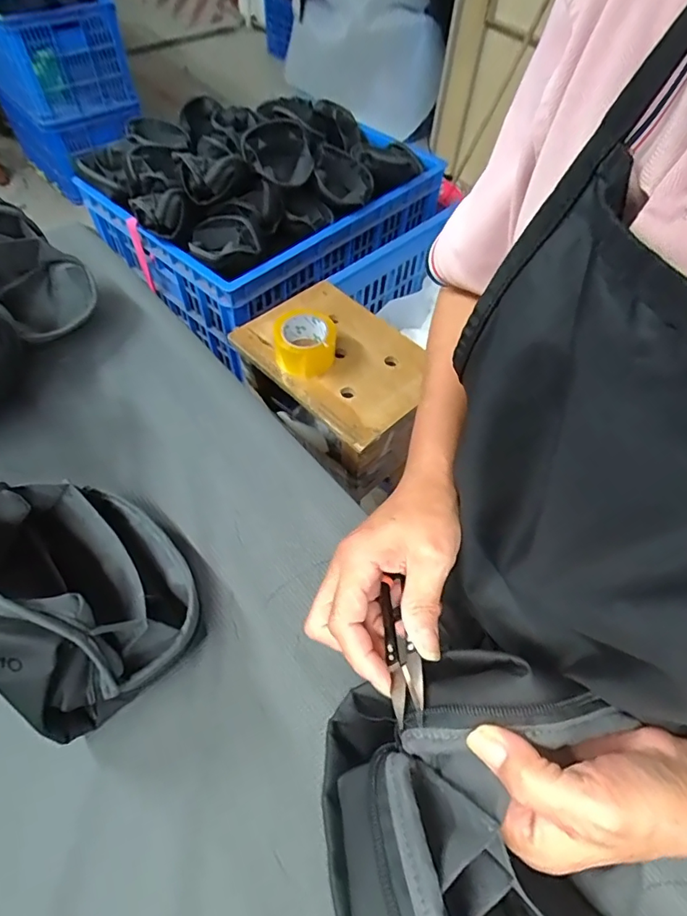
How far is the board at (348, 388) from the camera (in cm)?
87.2
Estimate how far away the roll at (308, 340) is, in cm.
84.4
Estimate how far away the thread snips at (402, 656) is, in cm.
26.8
